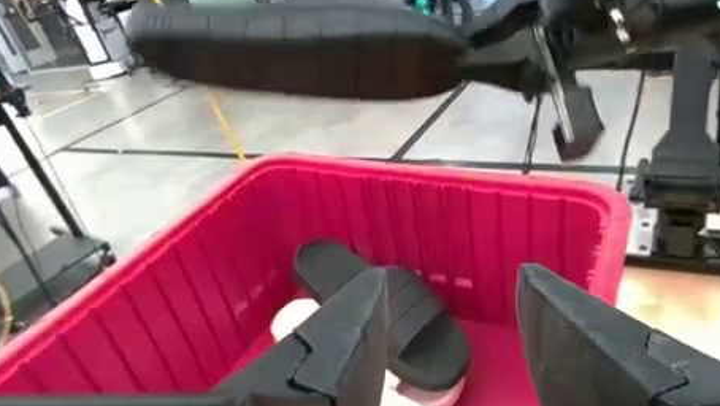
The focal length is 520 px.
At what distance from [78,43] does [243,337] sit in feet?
20.919

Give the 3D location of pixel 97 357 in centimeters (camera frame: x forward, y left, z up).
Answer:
(48.3, 23.5, -13.9)

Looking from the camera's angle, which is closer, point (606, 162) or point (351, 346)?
point (351, 346)

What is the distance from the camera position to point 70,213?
113.29 inches

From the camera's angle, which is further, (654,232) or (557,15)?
(654,232)

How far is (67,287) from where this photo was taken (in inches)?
106.15

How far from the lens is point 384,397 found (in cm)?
50.4

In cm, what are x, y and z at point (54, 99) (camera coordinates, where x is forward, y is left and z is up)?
(601.7, 341.9, 117.3)

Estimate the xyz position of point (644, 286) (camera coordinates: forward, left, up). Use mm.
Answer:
(619, -360, -105)

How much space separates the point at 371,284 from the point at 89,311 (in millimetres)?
454

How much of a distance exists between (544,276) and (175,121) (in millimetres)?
5036

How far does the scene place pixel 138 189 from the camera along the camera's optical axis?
142.69 inches

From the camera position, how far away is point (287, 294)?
0.715 m

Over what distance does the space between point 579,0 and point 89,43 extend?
670.3 cm

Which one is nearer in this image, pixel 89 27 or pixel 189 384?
pixel 189 384

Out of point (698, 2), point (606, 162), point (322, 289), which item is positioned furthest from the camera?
point (606, 162)

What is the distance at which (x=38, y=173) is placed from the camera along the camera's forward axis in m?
2.706

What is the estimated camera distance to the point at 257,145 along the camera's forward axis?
12.544 ft

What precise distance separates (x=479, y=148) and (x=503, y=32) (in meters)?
2.664

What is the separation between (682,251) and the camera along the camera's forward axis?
2.053 ft

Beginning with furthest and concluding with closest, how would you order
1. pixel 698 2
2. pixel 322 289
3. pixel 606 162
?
1. pixel 606 162
2. pixel 322 289
3. pixel 698 2

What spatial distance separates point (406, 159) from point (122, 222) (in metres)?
1.769

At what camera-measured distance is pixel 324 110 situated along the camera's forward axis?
4.169 meters
